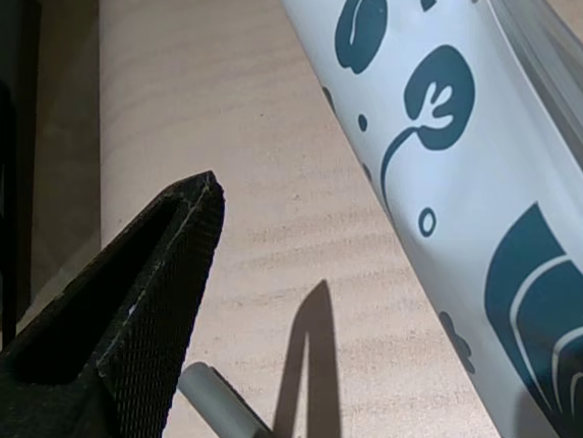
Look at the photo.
Relative to the camera, the surface at (303, 222) sits at a depth of 192 millimetres.
Between the surface at (268, 59) and the surface at (143, 360), the one that lies farther from the camera is the surface at (268, 59).
The distance from the camera to the surface at (245, 144) is 216 millimetres.
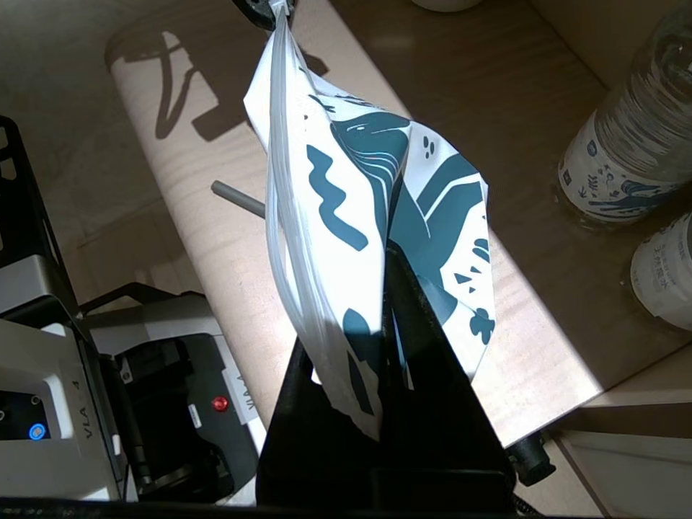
Relative to the camera, the surface at (114, 105) sits at a depth of 1346 millimetres.
Between the surface at (571, 178) and the surface at (21, 96), the one that lies farther from the camera is the surface at (21, 96).
The distance from the camera to the surface at (635, 290) is 308 millimetres.
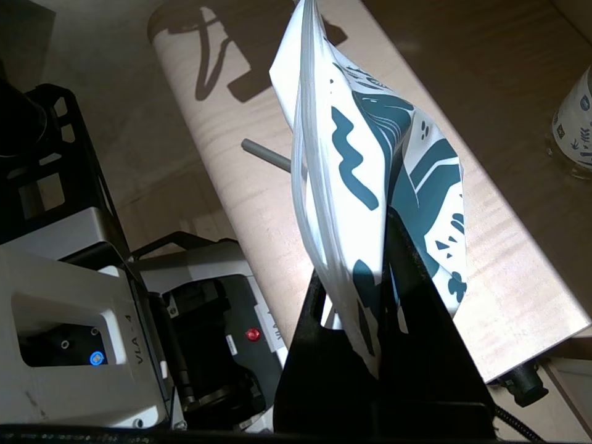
Relative to the camera, the surface at (487, 256) sits at a depth of 294 millimetres.
Between the surface at (212, 82) and the surface at (150, 151), the one that lies farther from the camera is the surface at (150, 151).
The distance from the camera to the surface at (497, 115) is 329 millimetres.
